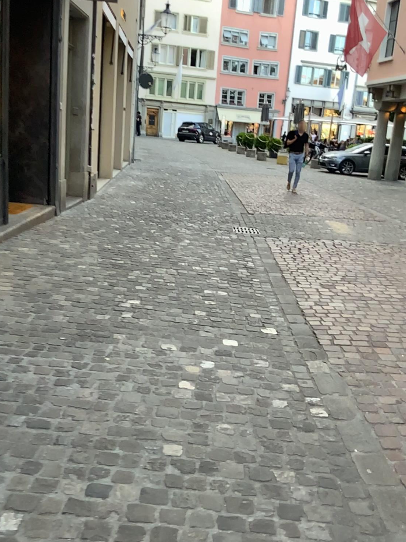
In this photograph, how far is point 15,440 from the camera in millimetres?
2374

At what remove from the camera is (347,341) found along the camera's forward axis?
387 cm

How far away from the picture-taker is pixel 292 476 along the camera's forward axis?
2.35 meters

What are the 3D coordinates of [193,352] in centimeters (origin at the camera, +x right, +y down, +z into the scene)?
(-5, 49, 349)

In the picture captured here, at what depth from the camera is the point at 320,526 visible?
81.3 inches

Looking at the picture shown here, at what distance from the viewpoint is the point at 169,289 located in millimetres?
4698

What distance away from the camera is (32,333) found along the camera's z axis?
3504mm

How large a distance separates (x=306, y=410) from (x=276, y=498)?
0.76m

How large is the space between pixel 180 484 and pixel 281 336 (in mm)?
1836

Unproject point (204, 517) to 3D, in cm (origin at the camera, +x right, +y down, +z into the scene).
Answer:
(1, 84, 204)

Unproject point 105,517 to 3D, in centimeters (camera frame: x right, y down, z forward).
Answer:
(-32, 82, 199)

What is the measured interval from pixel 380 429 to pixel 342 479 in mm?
509

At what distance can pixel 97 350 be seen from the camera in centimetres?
338

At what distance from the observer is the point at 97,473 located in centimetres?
222

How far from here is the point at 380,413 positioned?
9.61ft

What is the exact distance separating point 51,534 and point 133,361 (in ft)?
4.71
